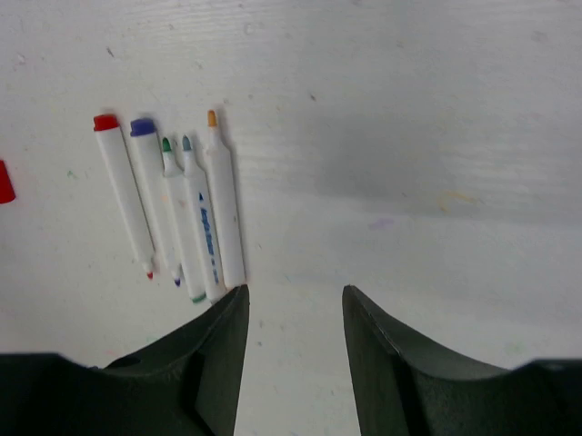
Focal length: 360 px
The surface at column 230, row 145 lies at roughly one hundred eighty-eight millimetres from the camera.
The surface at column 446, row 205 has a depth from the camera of one hundred seventy-three millimetres.
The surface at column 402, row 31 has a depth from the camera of one hundred forty-three millimetres.
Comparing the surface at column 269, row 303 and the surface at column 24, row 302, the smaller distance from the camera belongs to the surface at column 269, row 303.
